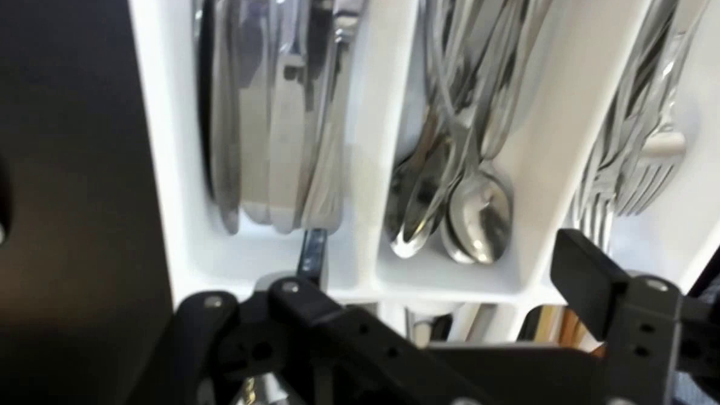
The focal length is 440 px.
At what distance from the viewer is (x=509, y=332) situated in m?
0.266

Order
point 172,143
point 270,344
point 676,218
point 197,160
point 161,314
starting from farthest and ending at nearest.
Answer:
point 161,314
point 676,218
point 197,160
point 172,143
point 270,344

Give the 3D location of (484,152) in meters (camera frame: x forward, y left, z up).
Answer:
(0.235, -0.066, 0.027)

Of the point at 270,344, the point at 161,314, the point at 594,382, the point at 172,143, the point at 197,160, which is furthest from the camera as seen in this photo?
the point at 161,314

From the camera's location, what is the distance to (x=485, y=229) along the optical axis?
0.250m

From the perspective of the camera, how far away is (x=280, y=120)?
0.217 m

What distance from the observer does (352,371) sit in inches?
3.31

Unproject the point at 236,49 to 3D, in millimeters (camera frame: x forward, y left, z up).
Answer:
(195, 54, 67)

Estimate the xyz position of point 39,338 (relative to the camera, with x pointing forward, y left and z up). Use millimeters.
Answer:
(286, 206, -87)

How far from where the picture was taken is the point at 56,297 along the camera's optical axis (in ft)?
0.889

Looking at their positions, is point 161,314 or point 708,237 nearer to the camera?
point 708,237

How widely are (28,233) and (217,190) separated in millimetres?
117

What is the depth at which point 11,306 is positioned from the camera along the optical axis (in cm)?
27.1

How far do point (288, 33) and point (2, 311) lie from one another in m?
0.246

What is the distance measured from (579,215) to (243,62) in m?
0.207

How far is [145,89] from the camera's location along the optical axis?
16.9 centimetres

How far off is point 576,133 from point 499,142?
4.1 centimetres

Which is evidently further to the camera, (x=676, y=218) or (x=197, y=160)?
(x=676, y=218)

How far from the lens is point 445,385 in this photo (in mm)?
73

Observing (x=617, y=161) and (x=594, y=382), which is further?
(x=617, y=161)

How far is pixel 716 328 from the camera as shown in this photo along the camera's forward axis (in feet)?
0.361

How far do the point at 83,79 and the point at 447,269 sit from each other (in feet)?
0.685

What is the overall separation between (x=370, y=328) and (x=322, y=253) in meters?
0.052
